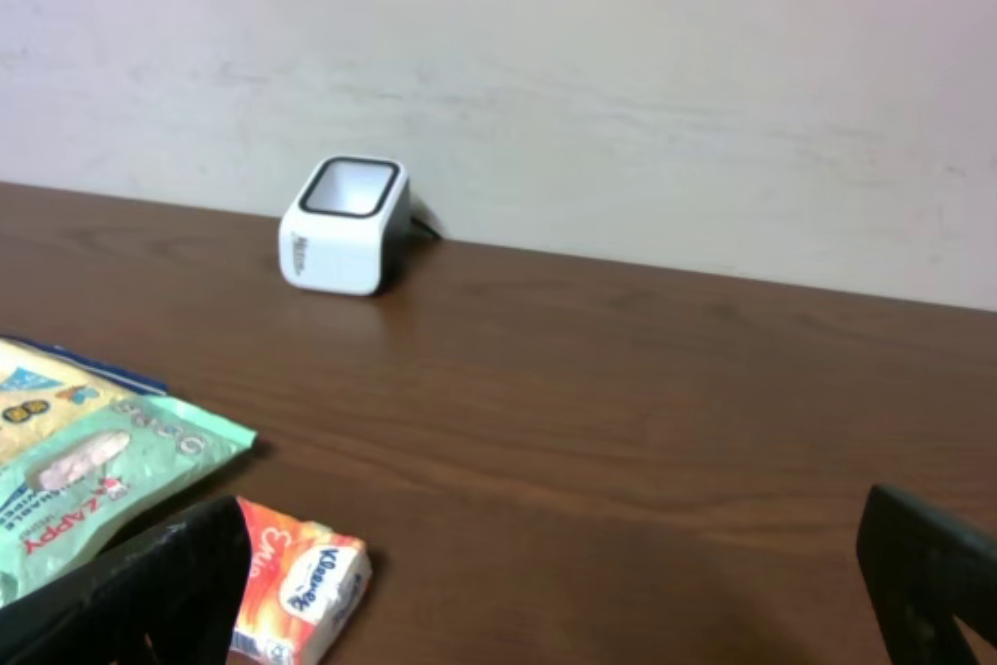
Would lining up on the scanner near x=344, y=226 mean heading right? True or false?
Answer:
False.
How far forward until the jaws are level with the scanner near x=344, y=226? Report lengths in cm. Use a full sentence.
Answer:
For the fingertips to be even with the scanner near x=344, y=226, the arm must advance 38.0 centimetres.
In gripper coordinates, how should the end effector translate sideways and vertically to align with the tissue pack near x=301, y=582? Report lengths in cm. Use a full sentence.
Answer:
It's 9.9 centimetres to the left and 12.2 centimetres down in the gripper's frame.
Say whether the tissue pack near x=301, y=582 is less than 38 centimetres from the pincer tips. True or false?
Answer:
True.
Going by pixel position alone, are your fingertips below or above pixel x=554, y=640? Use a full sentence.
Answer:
The fingertips appear above pixel x=554, y=640 in the frame.
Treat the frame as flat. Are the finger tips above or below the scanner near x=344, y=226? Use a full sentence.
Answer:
In the frame, the finger tips are below the scanner near x=344, y=226.
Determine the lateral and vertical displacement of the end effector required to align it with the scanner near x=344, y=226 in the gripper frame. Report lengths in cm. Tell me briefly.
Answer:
It's 15.7 centimetres to the left and 4.7 centimetres down.
